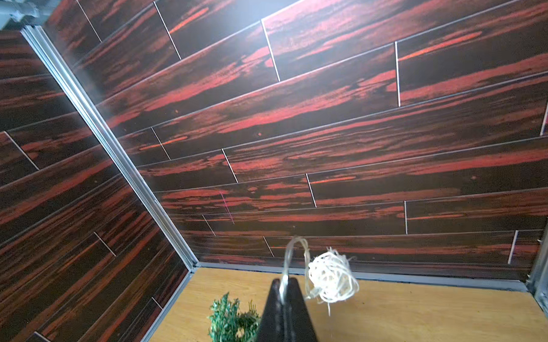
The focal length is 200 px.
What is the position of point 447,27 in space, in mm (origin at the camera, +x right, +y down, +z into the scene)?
(282, -219, 326)

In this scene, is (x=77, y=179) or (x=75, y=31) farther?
(x=77, y=179)

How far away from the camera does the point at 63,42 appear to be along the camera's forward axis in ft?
2.073

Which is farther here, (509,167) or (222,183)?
(222,183)

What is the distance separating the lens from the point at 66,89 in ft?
2.271

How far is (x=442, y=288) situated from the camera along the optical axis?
1.795 feet

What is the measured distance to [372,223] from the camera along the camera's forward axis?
557 millimetres

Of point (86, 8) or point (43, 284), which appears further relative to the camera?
point (43, 284)

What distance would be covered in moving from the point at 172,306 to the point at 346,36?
3.308ft

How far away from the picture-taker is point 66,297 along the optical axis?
637mm

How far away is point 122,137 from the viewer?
755mm

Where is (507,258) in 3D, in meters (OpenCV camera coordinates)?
(0.561, 0.198, 0.471)

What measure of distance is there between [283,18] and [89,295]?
3.101 feet

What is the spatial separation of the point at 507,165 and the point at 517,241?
0.197 m

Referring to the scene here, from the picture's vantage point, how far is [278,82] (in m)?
0.460

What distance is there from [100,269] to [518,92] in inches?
45.82

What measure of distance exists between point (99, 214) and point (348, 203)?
2.745 ft

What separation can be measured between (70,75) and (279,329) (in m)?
0.960

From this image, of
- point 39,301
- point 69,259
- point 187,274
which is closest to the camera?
point 39,301

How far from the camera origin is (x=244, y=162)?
1.989 feet

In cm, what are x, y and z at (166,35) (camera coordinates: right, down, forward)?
(-25.8, -30.3, 50.1)

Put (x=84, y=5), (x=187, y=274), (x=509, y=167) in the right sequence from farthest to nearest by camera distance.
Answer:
1. (x=187, y=274)
2. (x=84, y=5)
3. (x=509, y=167)

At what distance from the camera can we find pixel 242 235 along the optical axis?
0.787 meters
